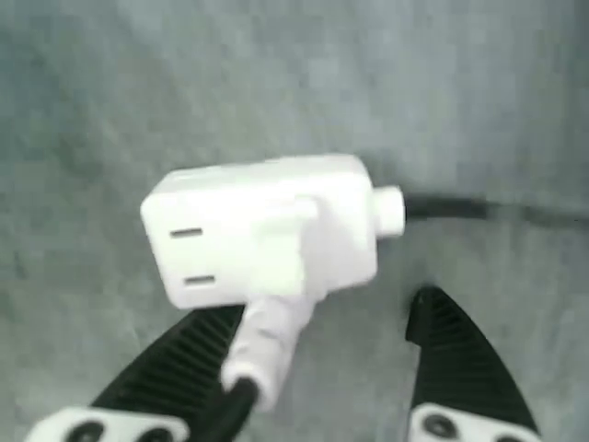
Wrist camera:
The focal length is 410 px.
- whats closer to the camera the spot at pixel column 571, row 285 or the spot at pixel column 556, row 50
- the spot at pixel column 556, row 50
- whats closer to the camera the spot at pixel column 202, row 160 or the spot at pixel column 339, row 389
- the spot at pixel column 202, row 160
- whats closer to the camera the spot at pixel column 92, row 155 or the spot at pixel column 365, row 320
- the spot at pixel column 92, row 155
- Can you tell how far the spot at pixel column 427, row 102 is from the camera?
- about 3.8 inches
